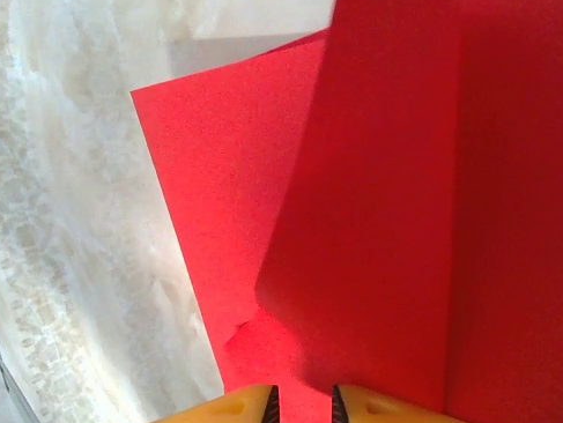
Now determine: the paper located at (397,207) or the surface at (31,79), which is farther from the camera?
the surface at (31,79)
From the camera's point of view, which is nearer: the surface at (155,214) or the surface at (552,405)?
the surface at (552,405)
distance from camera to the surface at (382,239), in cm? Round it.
about 7 cm
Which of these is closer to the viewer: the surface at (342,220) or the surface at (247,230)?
the surface at (342,220)
